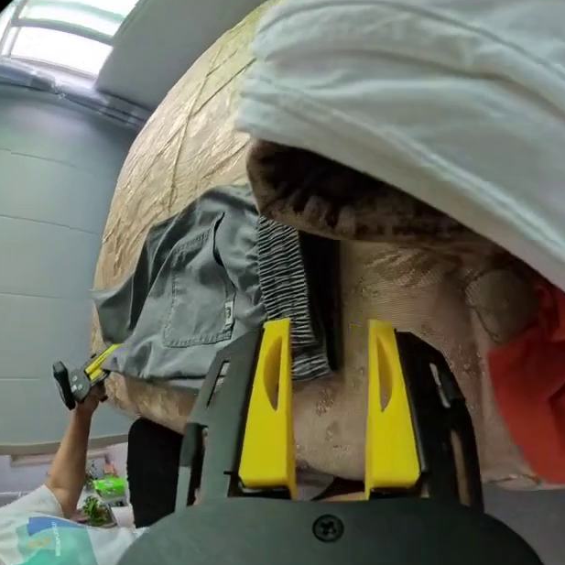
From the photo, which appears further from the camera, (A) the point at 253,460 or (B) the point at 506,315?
(B) the point at 506,315

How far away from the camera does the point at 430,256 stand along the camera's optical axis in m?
0.122

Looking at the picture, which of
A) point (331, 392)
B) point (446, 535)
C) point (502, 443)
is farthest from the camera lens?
point (331, 392)

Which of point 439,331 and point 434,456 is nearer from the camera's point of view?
point 434,456

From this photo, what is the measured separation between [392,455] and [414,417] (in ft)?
0.049

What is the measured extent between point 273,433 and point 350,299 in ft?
0.329

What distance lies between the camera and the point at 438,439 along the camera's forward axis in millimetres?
53

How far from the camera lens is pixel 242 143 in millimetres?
318

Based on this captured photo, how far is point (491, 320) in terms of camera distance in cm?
9.2

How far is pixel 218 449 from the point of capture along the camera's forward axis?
0.063 m

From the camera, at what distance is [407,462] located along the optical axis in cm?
5.0

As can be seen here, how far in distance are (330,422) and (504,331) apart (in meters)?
0.112

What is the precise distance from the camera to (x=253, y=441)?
0.064m

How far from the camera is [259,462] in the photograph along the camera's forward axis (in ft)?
0.189

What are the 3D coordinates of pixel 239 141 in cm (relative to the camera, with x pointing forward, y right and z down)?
(32.6, -6.3, -18.9)

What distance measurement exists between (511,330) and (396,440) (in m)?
0.081

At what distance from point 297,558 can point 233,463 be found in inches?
1.27

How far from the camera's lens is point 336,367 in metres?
0.144

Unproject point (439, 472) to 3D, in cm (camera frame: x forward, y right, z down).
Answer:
(4.5, 3.9, 4.8)

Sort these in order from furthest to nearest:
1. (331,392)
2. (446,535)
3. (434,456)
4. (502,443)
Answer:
(331,392)
(502,443)
(434,456)
(446,535)

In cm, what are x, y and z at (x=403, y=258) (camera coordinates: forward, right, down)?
(13.2, 6.6, -1.5)

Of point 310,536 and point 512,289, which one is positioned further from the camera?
point 512,289
